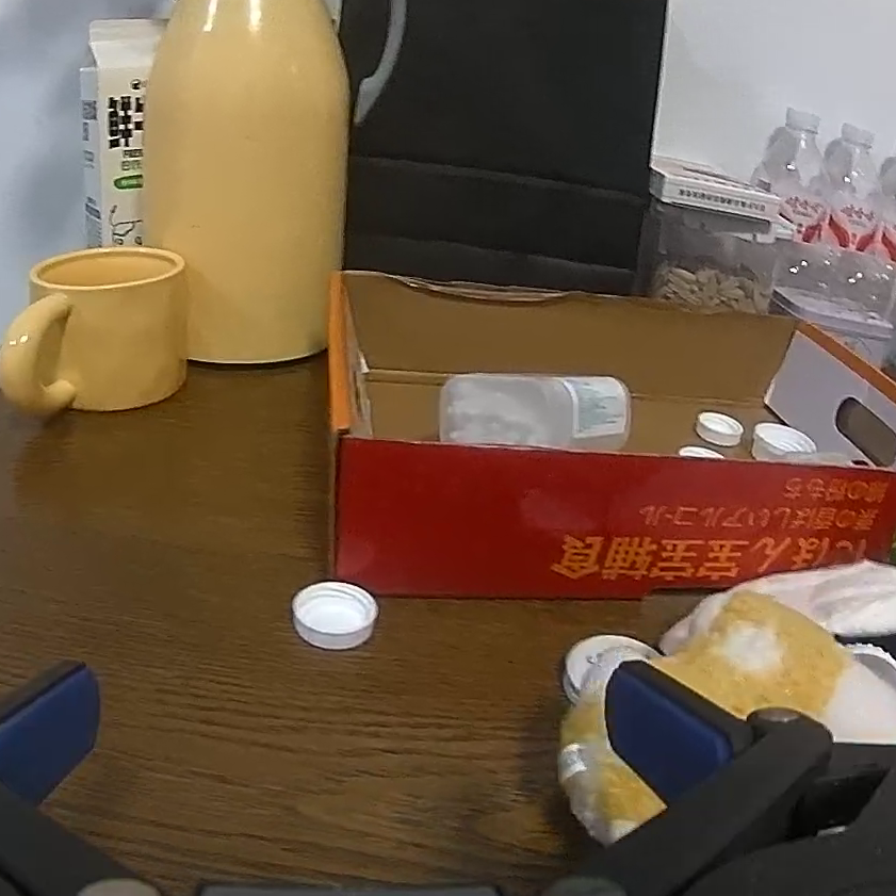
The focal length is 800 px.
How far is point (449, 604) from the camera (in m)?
0.306
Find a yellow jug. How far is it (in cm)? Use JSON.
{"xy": [249, 118], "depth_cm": 43.8}
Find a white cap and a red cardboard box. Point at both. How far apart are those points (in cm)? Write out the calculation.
White cap: at (332, 614), depth ≈ 28.4 cm
Red cardboard box: at (433, 517), depth ≈ 28.7 cm
Difference in the image plane ≈ 5.0 cm
Depth difference = 28.7 − 28.4 = 0.3 cm
Straight-line distance = √(difference in the image plane² + depth difference²) = √(5.0² + 0.3²) = 5.0 cm
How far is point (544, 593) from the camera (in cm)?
30.7
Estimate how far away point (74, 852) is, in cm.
6.5
